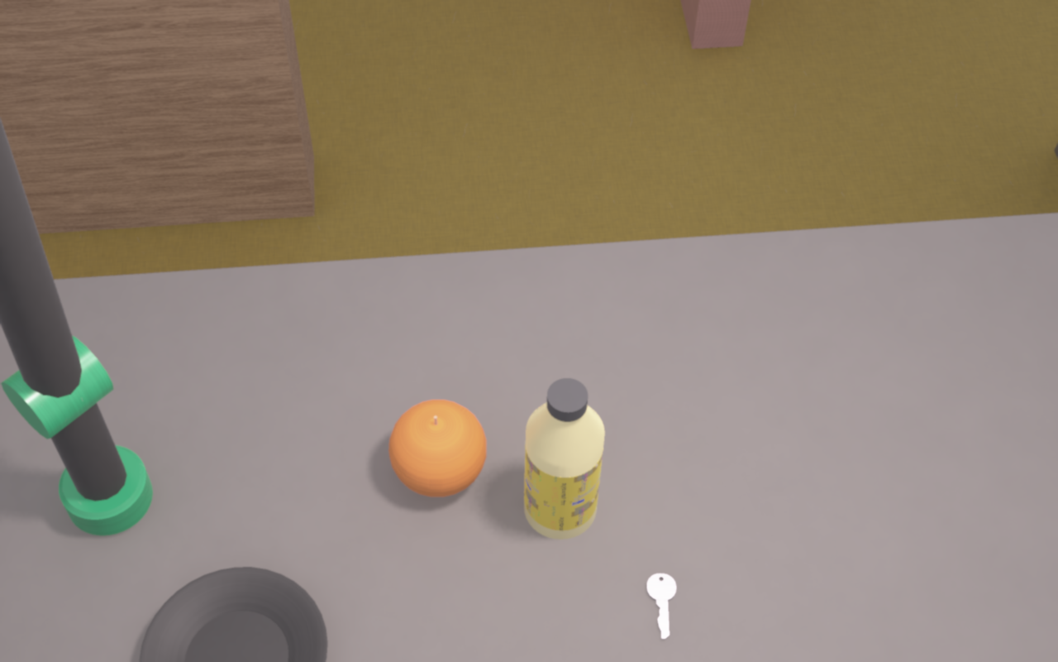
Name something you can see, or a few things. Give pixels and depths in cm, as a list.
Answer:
- bottle [563,462]: 103.0 cm

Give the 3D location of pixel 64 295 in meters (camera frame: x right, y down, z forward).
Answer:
(-0.426, -0.032, 1.266)

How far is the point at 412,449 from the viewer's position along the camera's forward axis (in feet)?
3.60

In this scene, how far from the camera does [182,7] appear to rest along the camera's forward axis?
209.0cm

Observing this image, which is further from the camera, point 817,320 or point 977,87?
point 977,87

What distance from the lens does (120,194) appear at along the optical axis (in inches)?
94.53

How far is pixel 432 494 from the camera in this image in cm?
111.4

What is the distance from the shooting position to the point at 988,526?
1138 mm

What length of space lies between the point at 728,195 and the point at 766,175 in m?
0.09

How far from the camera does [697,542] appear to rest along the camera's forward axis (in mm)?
1126

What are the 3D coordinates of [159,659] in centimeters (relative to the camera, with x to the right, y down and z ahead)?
(-28.0, 24.9, 104.6)

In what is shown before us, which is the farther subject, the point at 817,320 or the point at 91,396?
the point at 817,320

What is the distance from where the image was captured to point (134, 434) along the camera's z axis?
1.18 meters

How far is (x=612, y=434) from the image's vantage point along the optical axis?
3.889ft

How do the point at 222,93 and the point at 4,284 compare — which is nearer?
the point at 4,284

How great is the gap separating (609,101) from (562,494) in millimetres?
1721

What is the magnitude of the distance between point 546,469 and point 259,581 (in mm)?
246

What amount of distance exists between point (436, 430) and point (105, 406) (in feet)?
1.01
